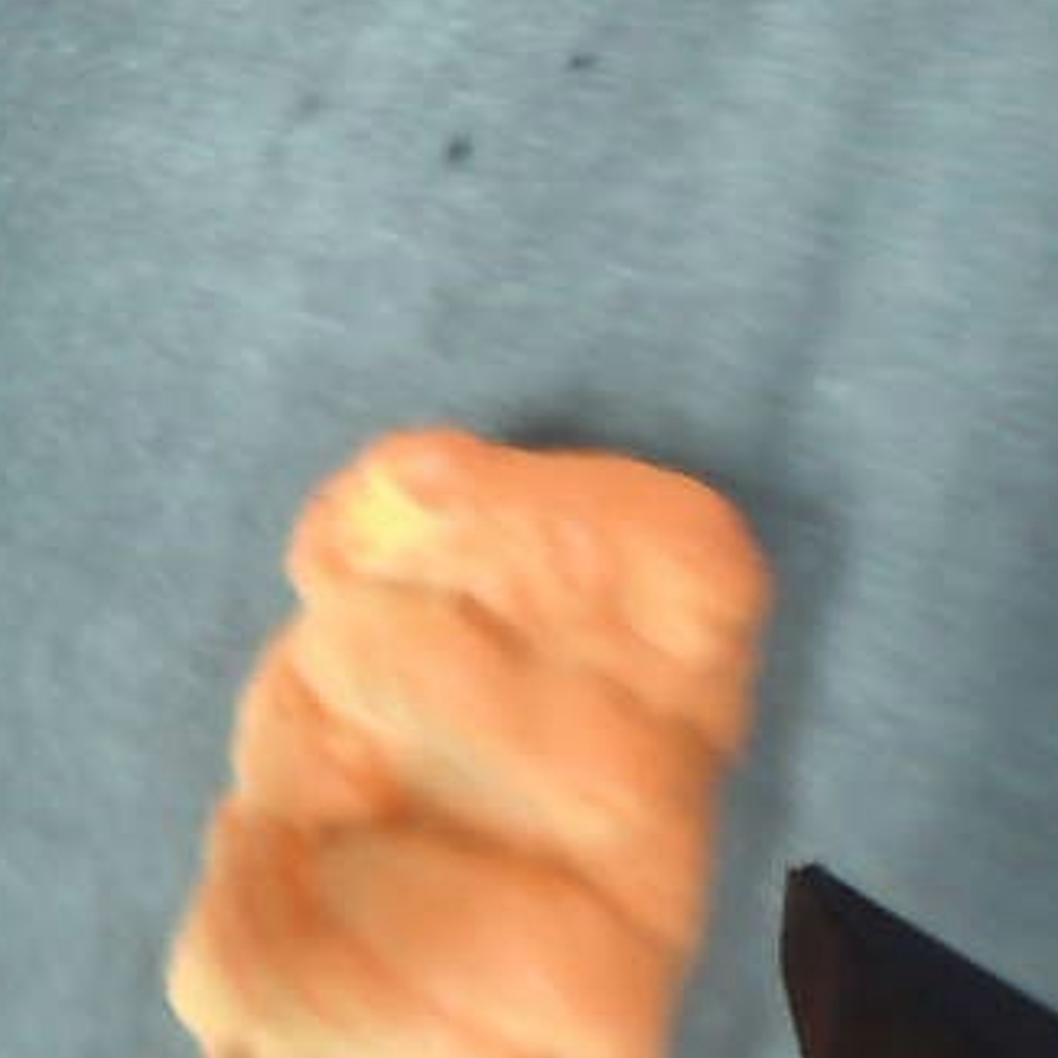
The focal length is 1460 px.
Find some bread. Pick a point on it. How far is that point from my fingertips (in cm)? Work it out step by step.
Where the fingertips would meet: pixel (356, 920), depth ≈ 12.3 cm
Bread: pixel (450, 916), depth ≈ 15.1 cm
Ahead = object depth - fingertip depth = 15.1 - 12.3 = 2.8 cm
Right of the fingertips ≈ 1.0 cm
Down from the fingertips ≈ 0.6 cm
Total distance = √(ahead² + right² + down²) = √(2.8² + 1.0² + 0.6²) = 3.0 cm
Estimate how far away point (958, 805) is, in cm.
18.4
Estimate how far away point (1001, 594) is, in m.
0.188
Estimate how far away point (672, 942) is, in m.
0.158
